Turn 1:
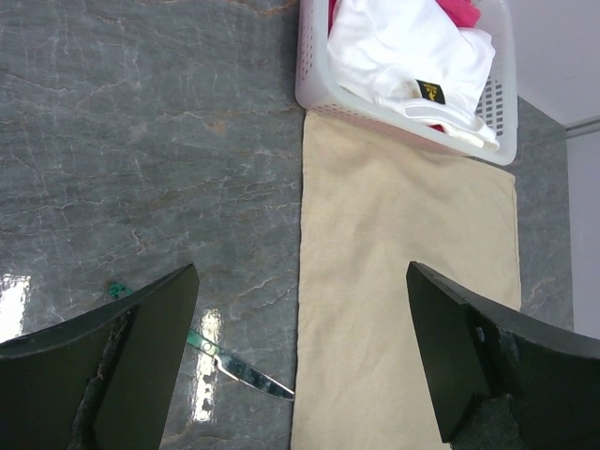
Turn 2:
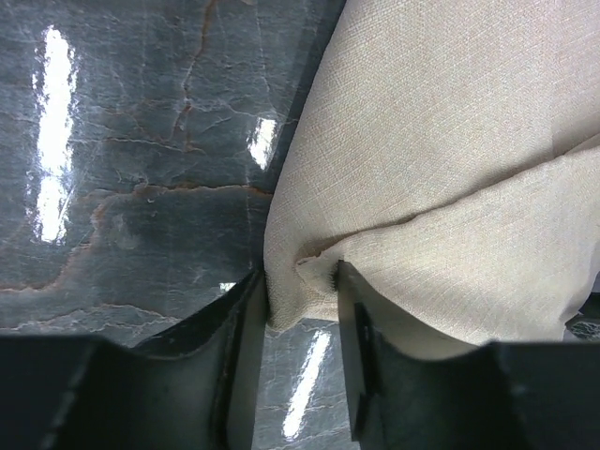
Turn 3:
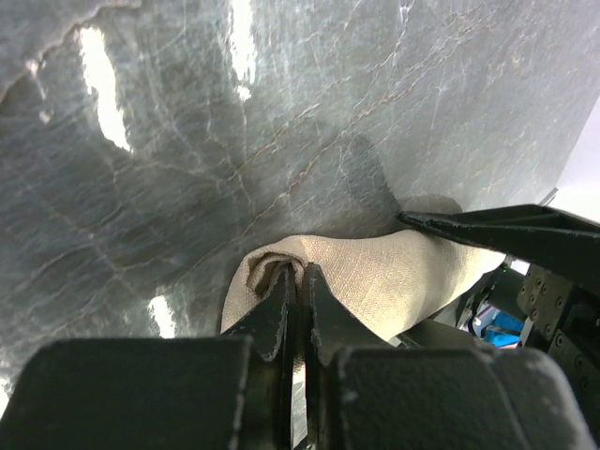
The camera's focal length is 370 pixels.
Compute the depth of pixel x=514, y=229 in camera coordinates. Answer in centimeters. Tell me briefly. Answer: Estimated at 16.6 cm.
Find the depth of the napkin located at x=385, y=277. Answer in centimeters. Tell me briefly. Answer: About 17.4 cm.
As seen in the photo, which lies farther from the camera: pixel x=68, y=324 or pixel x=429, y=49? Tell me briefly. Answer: Looks like pixel x=429, y=49.
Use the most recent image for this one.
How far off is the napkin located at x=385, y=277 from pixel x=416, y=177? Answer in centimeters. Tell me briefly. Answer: Somewhere around 7.5 cm.
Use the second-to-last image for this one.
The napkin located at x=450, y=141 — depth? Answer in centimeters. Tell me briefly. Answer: It's about 15.4 cm away.
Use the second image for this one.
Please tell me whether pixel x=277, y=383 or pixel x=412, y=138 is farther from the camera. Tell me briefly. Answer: Pixel x=277, y=383 is farther.
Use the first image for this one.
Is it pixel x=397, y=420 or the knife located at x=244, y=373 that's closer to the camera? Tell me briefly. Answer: The knife located at x=244, y=373 is nearer.
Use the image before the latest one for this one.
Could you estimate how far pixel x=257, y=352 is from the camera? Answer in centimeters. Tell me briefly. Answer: 11.3 cm, roughly.
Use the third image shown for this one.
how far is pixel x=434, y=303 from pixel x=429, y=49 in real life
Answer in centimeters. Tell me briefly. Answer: Close to 13.5 cm.
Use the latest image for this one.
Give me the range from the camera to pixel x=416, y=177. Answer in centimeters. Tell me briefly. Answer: The depth is 21.9 cm.
